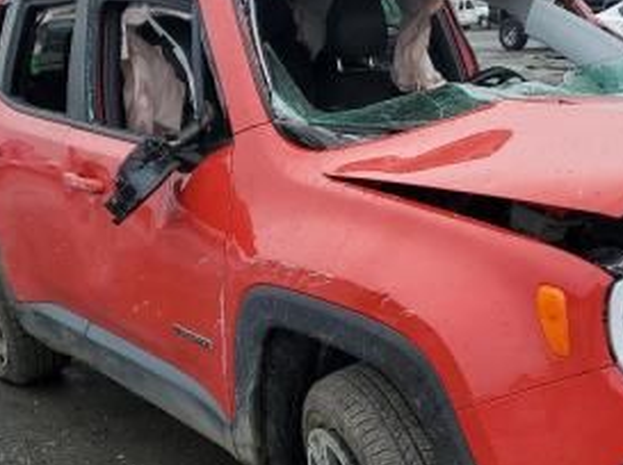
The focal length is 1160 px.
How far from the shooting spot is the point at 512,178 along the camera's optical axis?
2527 millimetres

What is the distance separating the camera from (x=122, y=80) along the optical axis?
4.15 meters

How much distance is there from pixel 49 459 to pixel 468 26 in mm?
2308

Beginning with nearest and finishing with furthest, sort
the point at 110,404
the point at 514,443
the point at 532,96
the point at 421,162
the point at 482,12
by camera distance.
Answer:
1. the point at 514,443
2. the point at 421,162
3. the point at 532,96
4. the point at 482,12
5. the point at 110,404

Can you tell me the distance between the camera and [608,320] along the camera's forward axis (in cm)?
224

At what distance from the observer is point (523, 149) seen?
2706 millimetres

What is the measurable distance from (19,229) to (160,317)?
1209 millimetres

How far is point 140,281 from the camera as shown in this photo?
12.2ft

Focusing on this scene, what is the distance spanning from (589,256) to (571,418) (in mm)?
371

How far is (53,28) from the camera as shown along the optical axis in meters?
4.67

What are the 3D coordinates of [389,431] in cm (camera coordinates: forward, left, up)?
(265, -18, -46)

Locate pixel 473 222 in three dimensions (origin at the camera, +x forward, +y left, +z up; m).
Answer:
(2.50, -0.35, 0.02)

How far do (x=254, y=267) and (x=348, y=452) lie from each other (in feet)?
1.85

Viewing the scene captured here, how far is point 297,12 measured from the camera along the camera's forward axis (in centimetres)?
394

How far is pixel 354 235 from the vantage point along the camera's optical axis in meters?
2.77

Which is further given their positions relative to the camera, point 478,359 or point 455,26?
point 455,26

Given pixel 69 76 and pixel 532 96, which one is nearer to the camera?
pixel 532 96

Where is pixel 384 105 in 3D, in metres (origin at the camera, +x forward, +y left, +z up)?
(3.46, -0.22, 0.38)

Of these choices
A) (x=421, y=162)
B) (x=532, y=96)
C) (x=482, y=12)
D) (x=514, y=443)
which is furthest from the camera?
(x=482, y=12)

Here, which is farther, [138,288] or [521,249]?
[138,288]

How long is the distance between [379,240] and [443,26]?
2029mm

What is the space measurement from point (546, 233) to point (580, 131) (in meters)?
0.39

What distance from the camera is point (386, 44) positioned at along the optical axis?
423cm
